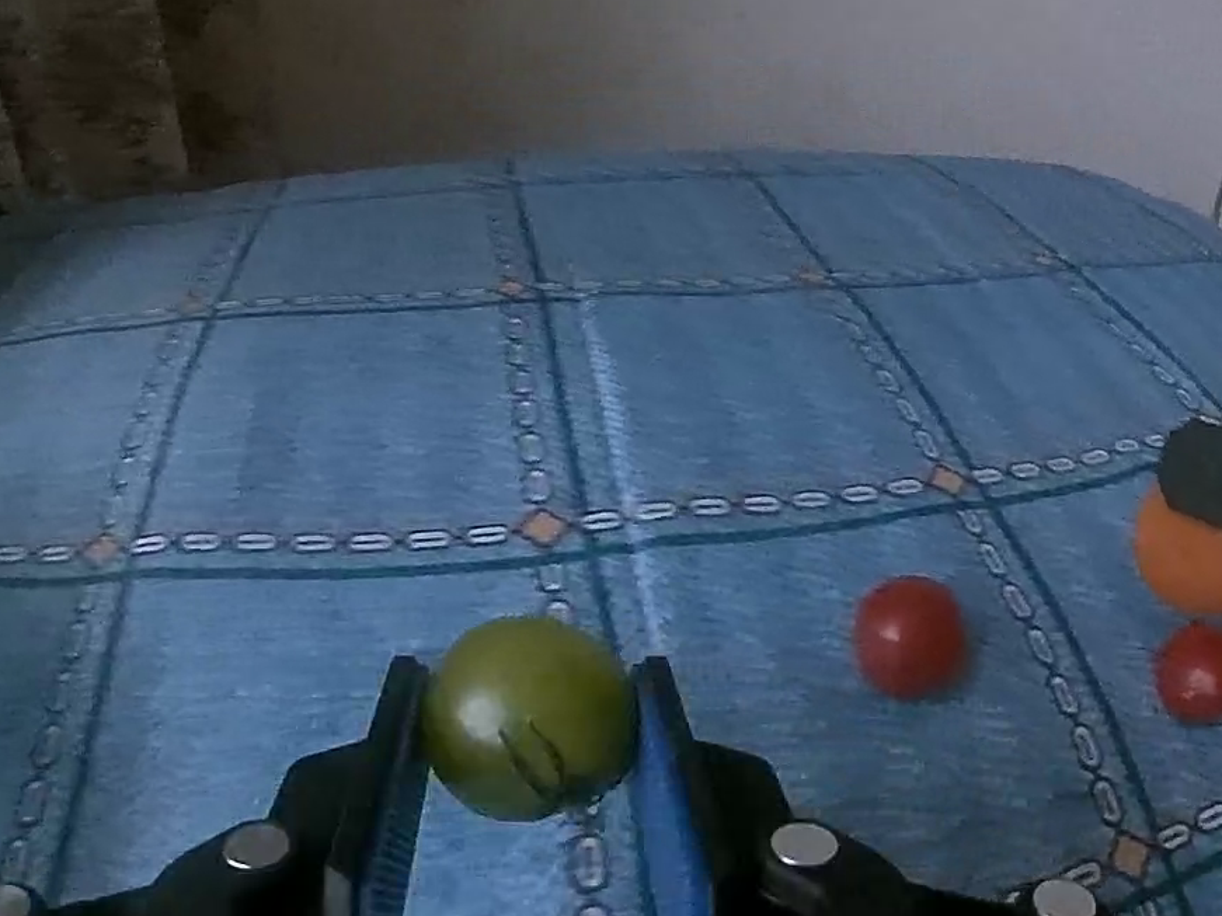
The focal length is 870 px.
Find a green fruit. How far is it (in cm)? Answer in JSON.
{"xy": [528, 711], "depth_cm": 10.7}
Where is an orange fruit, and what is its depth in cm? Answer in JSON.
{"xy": [1198, 566], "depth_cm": 13.3}
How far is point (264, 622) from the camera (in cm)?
21.2
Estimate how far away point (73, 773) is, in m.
0.175
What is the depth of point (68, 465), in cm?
25.7
